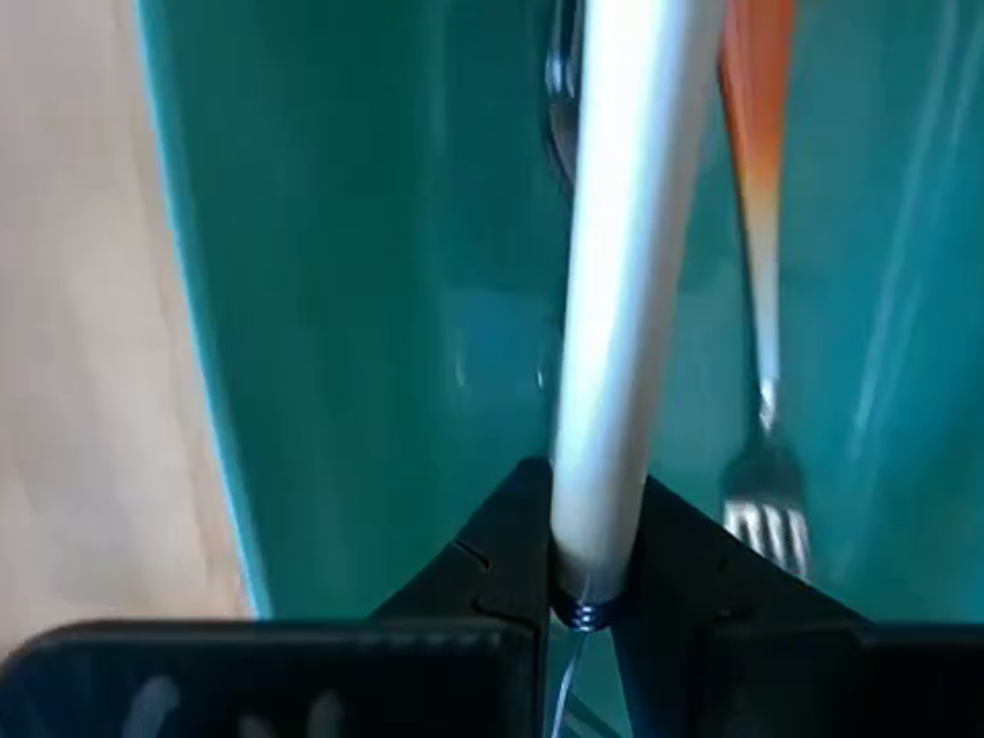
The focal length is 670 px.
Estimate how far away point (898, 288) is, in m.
0.158
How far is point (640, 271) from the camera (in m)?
0.063
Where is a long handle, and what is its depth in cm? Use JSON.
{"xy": [650, 37], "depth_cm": 5.4}
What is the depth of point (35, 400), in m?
0.168
